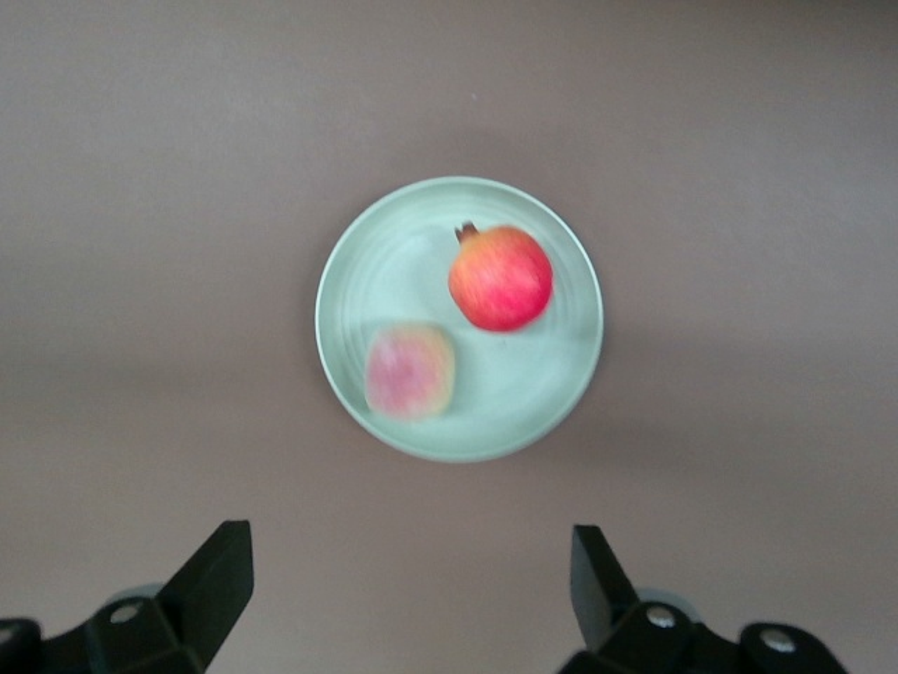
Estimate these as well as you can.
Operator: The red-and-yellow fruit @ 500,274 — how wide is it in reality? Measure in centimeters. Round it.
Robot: 7
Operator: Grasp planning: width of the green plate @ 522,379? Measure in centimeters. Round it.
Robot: 23
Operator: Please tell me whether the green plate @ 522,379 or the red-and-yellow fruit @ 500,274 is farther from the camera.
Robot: green plate
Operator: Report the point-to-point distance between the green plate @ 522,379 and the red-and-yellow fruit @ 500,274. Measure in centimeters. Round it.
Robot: 12
